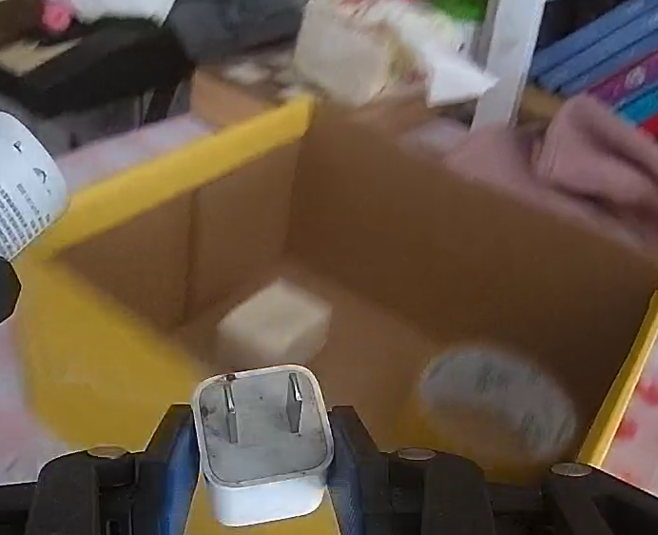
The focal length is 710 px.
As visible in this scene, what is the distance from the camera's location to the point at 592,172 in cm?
55.5

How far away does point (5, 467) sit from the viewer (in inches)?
12.04

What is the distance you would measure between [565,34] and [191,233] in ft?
1.713

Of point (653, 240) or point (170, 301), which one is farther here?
point (653, 240)

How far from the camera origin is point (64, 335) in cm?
27.0

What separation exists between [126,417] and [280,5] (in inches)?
24.06

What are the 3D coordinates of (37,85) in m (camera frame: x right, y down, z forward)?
(-0.288, -0.182, 0.648)

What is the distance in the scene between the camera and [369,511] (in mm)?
95

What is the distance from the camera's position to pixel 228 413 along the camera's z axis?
0.129 m

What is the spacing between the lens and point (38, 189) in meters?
0.161

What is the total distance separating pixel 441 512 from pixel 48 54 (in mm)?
731

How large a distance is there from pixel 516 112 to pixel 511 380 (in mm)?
400

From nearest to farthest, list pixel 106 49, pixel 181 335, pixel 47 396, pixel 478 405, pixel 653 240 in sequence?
pixel 47 396
pixel 478 405
pixel 181 335
pixel 653 240
pixel 106 49

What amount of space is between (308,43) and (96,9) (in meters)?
0.295

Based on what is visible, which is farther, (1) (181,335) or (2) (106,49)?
(2) (106,49)

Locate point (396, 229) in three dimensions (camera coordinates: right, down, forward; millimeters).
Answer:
(40, -22, 417)

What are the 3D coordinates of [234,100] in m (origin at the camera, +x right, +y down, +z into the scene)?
(-0.081, -0.144, 0.598)

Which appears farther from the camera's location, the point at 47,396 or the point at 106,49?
the point at 106,49

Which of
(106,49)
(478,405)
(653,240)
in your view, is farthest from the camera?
(106,49)

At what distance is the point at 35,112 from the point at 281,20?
0.290m

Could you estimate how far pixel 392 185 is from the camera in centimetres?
40.6

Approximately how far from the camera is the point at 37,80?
65.5 centimetres

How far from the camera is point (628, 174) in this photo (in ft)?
1.801
